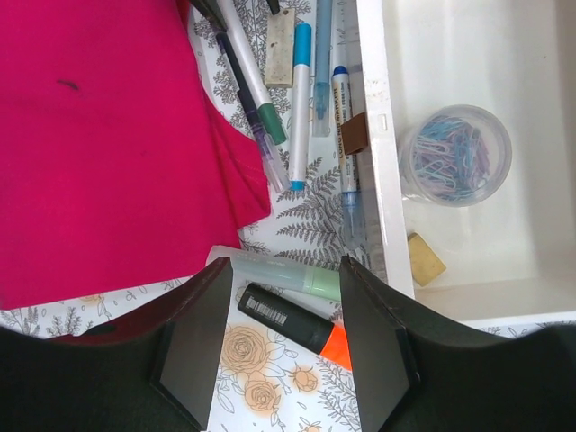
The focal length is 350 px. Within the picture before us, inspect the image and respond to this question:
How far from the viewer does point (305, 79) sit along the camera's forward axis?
26.7 centimetres

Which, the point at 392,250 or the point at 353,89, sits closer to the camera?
the point at 392,250

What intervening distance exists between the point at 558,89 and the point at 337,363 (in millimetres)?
259

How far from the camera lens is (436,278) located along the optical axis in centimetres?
26.9

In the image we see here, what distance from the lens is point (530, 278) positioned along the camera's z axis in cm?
26.5

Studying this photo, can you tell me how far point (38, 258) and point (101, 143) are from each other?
0.353ft

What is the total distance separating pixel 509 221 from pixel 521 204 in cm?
1.5

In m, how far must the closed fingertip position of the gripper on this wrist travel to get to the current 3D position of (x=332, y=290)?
0.117

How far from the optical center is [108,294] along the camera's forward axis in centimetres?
29.6

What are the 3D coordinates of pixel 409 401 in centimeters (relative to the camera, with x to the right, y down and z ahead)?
(2.3, 3.4, 6.5)

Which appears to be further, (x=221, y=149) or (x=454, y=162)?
(x=221, y=149)

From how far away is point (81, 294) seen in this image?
0.282 metres

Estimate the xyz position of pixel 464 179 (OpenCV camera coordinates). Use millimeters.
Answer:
(108, -25, 216)

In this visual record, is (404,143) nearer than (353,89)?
Yes

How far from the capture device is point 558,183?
0.259m

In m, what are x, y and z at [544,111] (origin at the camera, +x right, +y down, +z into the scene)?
(0.188, -0.080, 0.256)

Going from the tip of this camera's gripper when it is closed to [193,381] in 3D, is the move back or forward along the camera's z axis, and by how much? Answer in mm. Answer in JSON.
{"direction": "back", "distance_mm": 58}

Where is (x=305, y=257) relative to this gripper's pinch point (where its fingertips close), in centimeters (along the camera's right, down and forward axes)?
(1.5, 1.1, 13.1)

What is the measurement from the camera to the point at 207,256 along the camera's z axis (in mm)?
272

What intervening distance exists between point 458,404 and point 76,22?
326mm

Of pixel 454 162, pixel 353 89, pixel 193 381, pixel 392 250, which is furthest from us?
pixel 353 89

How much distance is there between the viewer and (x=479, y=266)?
0.268 metres

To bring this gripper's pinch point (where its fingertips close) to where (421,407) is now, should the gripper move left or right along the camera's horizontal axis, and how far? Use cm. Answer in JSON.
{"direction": "right", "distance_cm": 2.5}

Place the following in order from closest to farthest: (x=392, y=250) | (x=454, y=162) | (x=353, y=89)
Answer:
(x=392, y=250), (x=454, y=162), (x=353, y=89)

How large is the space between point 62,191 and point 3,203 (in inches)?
2.01

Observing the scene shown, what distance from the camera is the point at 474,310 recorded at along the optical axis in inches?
8.33

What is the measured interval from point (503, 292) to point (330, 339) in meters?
0.125
